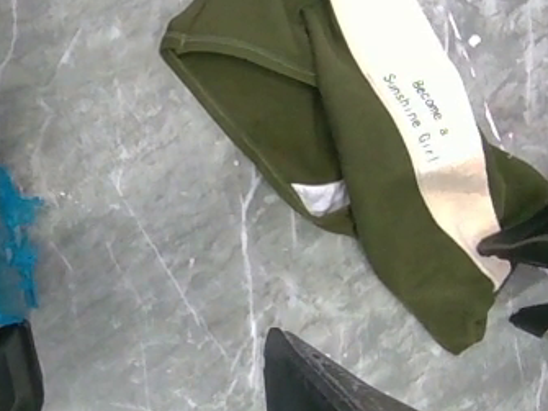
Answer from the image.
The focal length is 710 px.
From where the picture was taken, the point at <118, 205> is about 15.6 inches away.
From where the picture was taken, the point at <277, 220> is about 16.7 inches away.
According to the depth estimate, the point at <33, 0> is 15.3 inches from the camera.
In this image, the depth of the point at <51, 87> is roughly 15.3 inches.
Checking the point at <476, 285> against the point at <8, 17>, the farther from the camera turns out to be the point at <476, 285>.
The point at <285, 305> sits 16.7 inches from the camera.
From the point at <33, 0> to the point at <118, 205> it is 4.9 inches.
